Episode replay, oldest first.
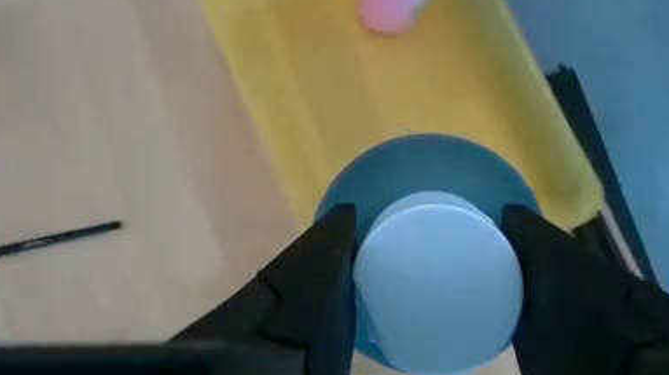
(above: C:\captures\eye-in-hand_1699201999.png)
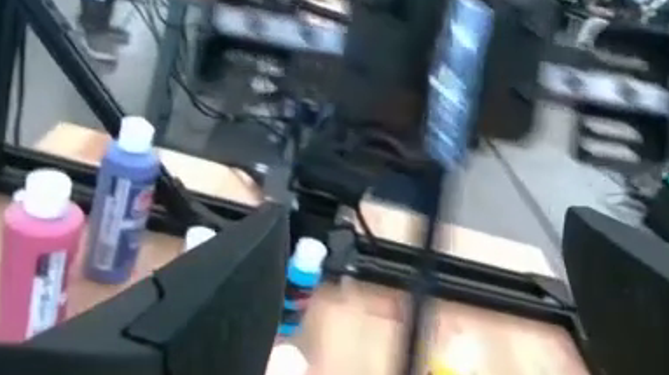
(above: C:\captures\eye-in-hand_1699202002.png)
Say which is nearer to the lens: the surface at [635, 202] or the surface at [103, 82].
the surface at [103, 82]
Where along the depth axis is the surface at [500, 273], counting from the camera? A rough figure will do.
~0.78 metres
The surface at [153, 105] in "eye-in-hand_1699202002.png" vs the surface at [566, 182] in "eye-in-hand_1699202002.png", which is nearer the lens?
the surface at [153, 105] in "eye-in-hand_1699202002.png"
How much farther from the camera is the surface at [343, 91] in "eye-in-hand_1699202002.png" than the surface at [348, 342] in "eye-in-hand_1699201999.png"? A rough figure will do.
0.11 metres
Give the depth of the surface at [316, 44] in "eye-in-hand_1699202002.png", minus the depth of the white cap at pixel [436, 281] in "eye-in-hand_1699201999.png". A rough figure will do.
0.13 metres
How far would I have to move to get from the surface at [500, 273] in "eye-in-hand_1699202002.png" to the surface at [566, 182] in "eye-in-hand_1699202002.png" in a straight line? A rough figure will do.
~3.19 metres
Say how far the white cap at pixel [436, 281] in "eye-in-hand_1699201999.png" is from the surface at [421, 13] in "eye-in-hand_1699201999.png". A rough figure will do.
~0.38 metres
